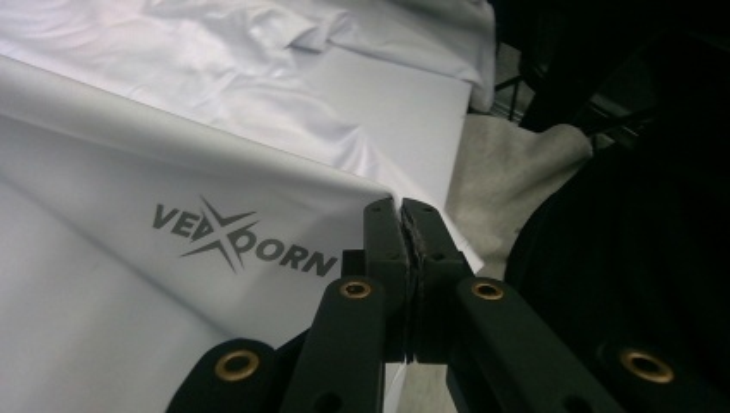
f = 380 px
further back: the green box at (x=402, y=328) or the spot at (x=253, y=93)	Not in the image
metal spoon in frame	0
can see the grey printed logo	1
